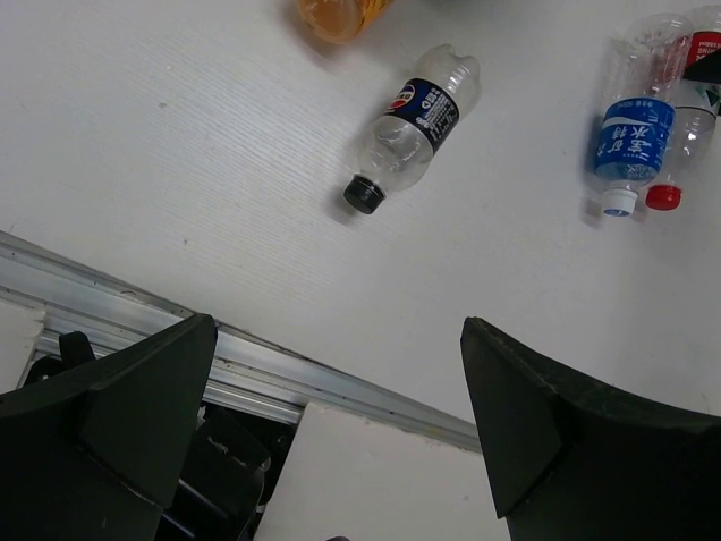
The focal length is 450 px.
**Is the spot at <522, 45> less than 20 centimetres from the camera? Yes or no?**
No.

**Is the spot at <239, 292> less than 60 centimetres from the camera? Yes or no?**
Yes.

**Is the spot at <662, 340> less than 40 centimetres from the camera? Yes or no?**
No.

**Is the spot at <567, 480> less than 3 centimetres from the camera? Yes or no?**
No.

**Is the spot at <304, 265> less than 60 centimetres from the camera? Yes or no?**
Yes.

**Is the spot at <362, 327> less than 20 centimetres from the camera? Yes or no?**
No.

